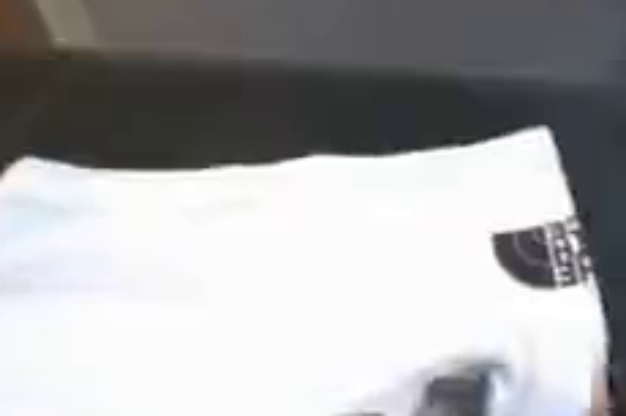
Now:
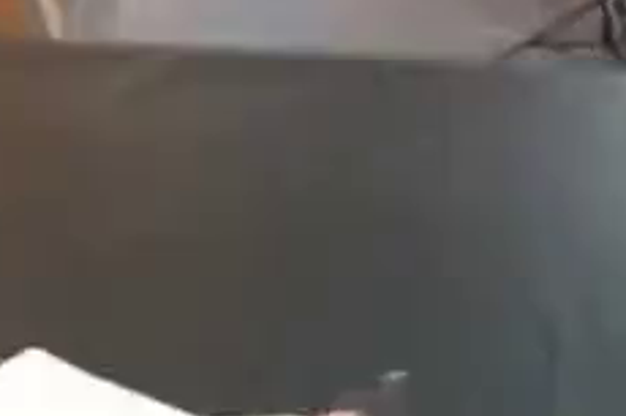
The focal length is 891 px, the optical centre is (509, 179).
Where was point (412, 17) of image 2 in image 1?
out of view
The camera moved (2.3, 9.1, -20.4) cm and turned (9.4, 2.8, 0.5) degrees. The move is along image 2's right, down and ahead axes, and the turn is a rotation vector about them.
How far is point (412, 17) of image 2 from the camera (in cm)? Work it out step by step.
In image 1: out of view, so can't triangulate
Depth ≈ 299.4 cm
